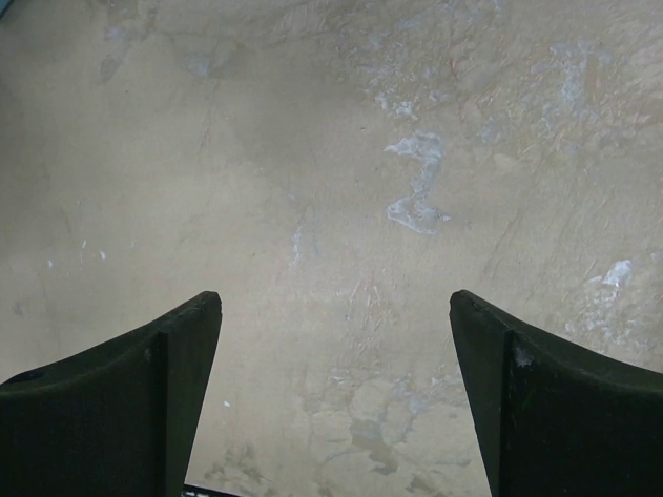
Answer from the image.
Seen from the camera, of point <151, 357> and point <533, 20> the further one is point <533, 20>.
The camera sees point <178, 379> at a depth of 110 mm.
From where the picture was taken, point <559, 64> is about 200 mm away.
